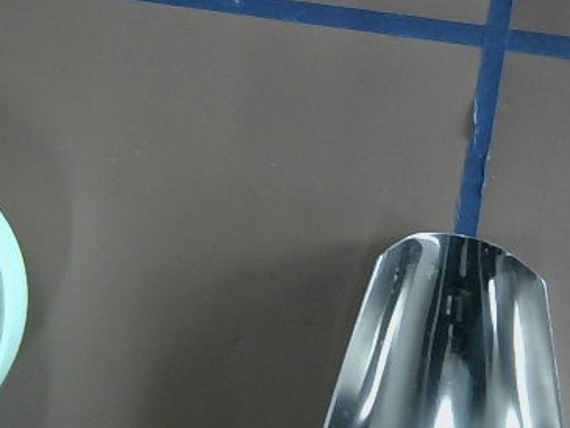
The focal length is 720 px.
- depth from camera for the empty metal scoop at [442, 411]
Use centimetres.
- 29.6 centimetres
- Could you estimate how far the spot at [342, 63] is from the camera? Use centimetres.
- 32.5 centimetres
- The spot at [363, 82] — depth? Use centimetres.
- 32.4 centimetres
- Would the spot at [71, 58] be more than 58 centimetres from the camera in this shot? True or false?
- false
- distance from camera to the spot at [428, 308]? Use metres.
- 0.304 metres
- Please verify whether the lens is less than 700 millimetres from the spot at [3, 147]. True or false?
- true
